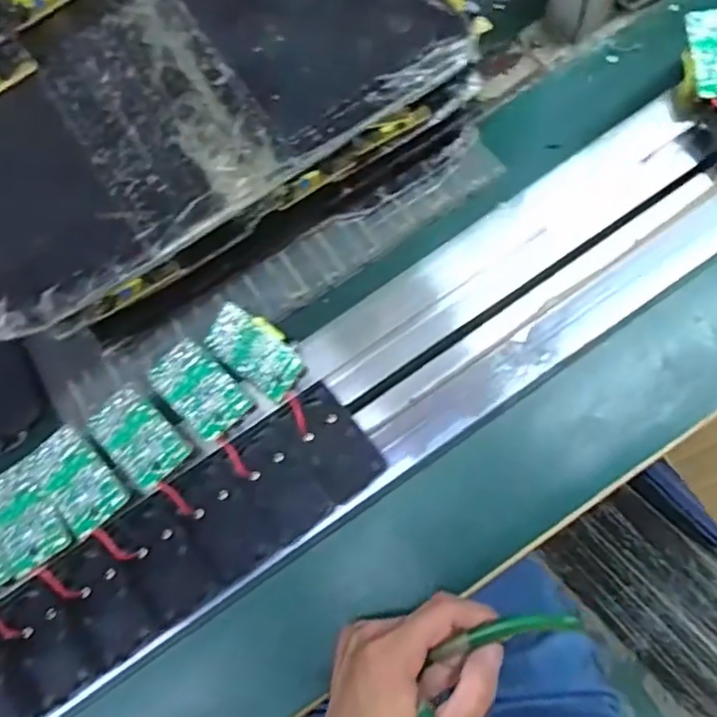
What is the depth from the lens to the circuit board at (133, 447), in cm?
38.2
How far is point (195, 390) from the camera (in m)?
0.385
